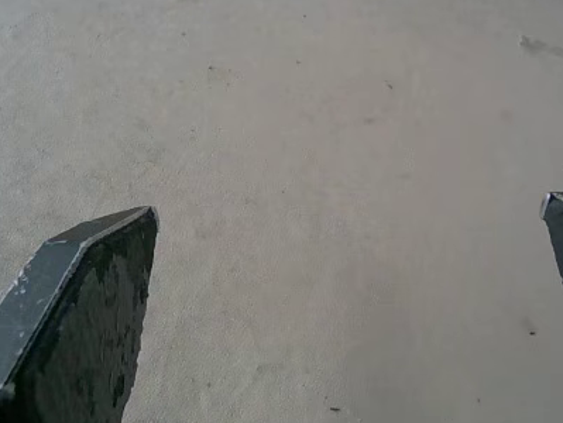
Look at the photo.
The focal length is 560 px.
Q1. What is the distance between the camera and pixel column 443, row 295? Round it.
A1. That's 15 cm.

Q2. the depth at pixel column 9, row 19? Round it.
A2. Roughly 16 cm.

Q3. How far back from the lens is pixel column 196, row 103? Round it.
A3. Roughly 16 cm from the viewpoint.

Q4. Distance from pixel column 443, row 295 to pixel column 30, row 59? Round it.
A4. 13 cm or so.

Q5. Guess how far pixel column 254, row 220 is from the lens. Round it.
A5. Around 15 cm.

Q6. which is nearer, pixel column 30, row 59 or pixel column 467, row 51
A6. Going with pixel column 30, row 59.

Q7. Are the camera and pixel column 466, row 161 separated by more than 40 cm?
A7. No.

